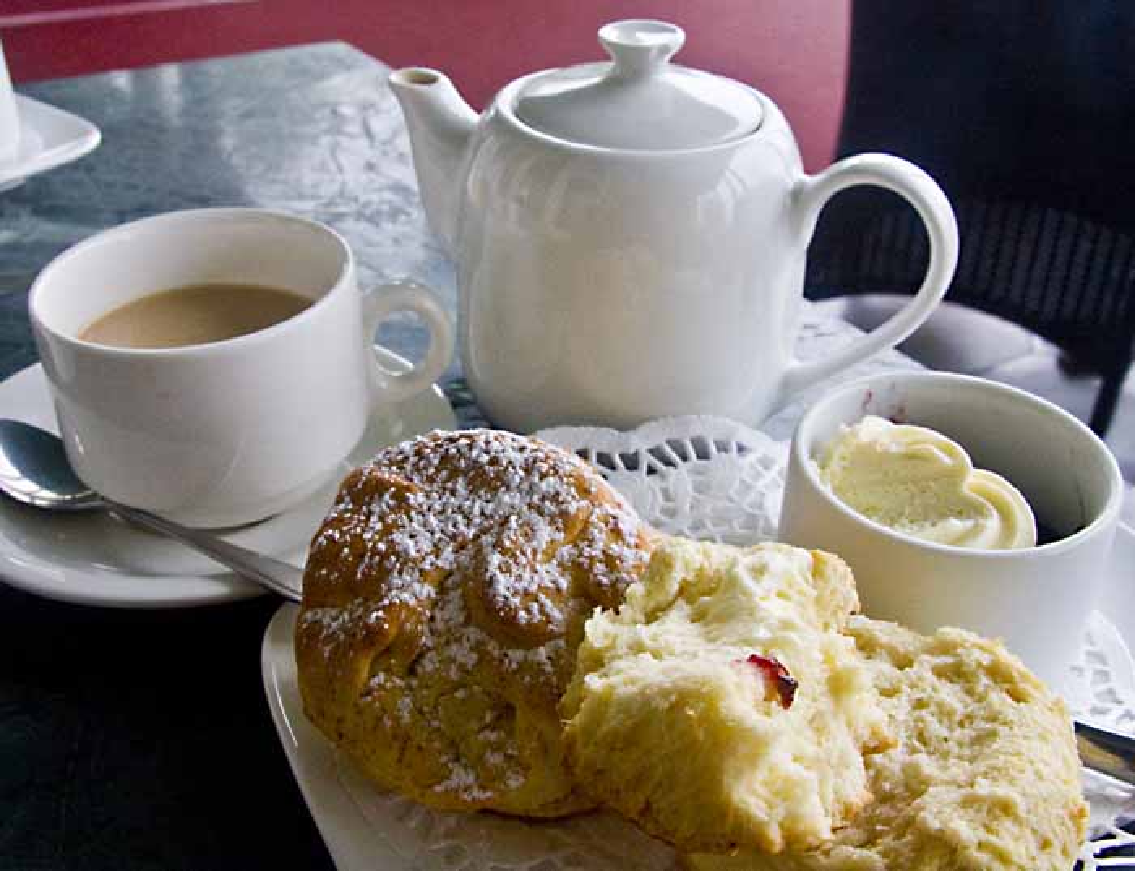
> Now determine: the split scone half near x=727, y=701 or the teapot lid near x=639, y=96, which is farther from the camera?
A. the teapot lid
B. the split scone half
A
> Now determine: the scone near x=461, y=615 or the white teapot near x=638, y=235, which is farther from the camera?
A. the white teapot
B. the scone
A
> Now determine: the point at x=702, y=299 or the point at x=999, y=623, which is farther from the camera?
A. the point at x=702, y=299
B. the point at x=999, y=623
A
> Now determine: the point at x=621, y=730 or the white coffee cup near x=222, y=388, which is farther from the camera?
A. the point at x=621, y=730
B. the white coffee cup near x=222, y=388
B
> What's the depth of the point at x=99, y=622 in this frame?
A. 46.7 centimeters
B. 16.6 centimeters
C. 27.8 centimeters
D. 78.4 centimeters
A
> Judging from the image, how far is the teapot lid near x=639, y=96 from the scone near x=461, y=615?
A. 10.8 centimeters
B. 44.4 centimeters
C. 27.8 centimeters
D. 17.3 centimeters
D
